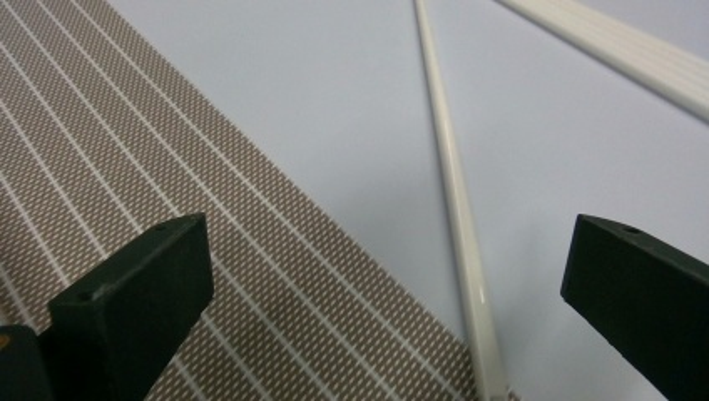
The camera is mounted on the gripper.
Input: Which of these two is further from the camera: the chopstick @ column 459, row 218, pixel column 107, row 92?
Output: pixel column 107, row 92
Input: Along the viewing direction, how far away is pixel column 17, row 216?
Output: ~4.9 inches
Input: farther from camera: pixel column 22, row 62 or pixel column 119, row 226?
Output: pixel column 22, row 62
